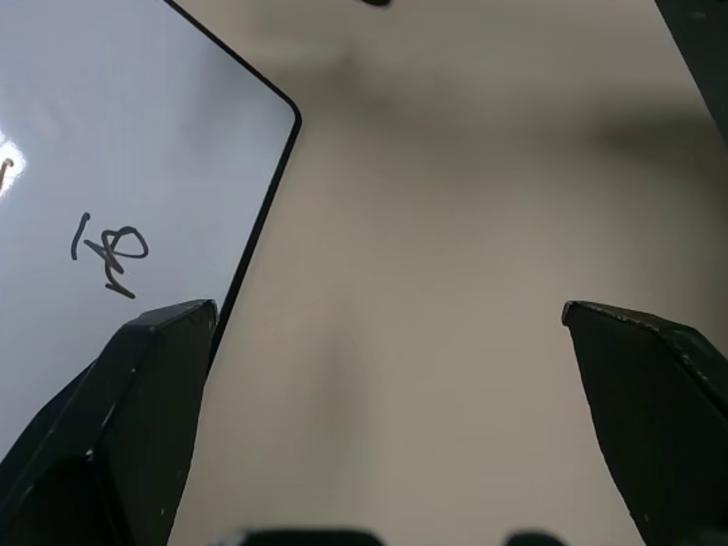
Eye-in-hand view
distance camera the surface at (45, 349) around 16.5 cm
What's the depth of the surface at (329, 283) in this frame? around 24.0 cm
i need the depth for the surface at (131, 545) around 6.4 cm
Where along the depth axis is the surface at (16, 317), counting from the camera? around 16.3 cm
